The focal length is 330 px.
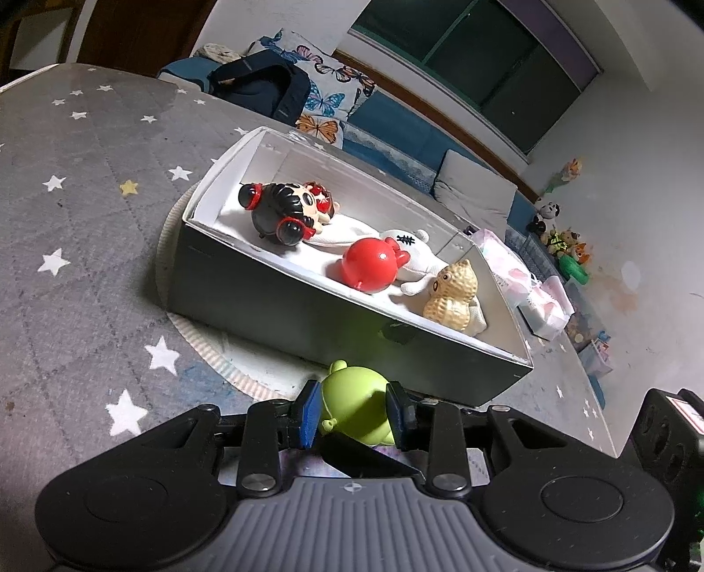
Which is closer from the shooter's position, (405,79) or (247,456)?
(247,456)

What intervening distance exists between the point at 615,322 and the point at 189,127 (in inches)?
93.44

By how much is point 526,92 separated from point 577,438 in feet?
9.87

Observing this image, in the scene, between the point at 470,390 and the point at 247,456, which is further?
the point at 470,390

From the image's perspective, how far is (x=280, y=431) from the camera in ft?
0.32

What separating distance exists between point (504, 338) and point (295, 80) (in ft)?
3.92

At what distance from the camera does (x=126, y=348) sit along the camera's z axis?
0.507 feet

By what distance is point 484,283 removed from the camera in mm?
347

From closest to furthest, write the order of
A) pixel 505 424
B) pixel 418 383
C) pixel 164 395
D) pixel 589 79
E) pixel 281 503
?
pixel 281 503 < pixel 505 424 < pixel 164 395 < pixel 418 383 < pixel 589 79

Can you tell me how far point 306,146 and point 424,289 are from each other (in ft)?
0.60

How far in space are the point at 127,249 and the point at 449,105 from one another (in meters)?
2.64

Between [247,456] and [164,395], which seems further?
[164,395]

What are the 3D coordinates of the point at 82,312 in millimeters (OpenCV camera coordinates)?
(-164, 2, 147)

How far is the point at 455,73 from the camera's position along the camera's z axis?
2086mm

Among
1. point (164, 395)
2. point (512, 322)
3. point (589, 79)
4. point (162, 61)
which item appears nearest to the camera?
point (164, 395)

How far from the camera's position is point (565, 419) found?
1.291ft

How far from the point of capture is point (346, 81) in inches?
52.81

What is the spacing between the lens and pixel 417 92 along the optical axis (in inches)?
79.71

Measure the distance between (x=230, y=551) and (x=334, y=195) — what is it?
1.088 feet

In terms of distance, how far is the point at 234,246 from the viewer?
151 mm

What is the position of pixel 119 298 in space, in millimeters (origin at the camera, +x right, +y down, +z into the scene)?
(-149, -7, 168)

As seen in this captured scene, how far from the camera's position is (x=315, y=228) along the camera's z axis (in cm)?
26.4

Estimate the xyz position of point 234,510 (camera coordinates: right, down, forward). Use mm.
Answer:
(-23, 38, 51)
